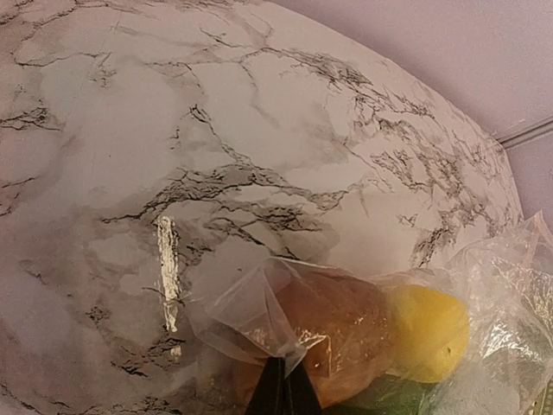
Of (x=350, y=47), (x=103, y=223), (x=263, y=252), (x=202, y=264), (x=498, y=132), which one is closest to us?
(x=103, y=223)

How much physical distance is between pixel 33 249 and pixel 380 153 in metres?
0.26

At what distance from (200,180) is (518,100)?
0.69 m

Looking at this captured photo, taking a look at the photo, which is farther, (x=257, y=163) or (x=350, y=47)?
(x=350, y=47)

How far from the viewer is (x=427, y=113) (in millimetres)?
345

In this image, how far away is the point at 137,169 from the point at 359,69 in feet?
0.81

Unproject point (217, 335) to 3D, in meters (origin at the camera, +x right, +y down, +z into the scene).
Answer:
(-0.031, 0.059, 0.131)

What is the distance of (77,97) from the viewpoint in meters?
0.12

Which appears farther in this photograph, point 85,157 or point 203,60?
point 203,60

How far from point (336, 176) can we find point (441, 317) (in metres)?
0.12

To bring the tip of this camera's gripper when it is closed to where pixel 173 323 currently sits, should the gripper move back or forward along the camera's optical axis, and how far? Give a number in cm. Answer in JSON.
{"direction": "forward", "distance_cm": 2.9}

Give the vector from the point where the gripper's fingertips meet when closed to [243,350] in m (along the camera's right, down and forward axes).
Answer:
(-0.020, 0.014, 0.038)

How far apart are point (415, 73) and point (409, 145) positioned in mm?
172

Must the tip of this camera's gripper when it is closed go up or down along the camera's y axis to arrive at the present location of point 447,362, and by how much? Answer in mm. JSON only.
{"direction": "down", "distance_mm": 34}

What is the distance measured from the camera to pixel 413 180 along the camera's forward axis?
0.27 m

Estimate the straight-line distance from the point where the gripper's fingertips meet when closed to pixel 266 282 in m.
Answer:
0.06

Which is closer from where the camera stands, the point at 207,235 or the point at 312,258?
the point at 207,235

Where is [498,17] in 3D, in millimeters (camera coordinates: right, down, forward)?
(293, -264, 256)

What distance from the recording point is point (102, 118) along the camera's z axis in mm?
125

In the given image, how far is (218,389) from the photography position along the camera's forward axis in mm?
123

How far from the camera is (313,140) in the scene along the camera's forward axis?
20.3 centimetres

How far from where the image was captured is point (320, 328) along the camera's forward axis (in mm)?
117

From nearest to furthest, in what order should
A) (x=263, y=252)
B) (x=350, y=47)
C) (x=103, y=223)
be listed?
(x=103, y=223), (x=263, y=252), (x=350, y=47)

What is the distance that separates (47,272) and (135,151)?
0.07 metres

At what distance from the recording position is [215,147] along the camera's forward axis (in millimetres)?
158

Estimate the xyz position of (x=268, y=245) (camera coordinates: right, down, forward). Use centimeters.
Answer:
(-0.8, 1.8, 16.1)

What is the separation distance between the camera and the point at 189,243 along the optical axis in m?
0.14
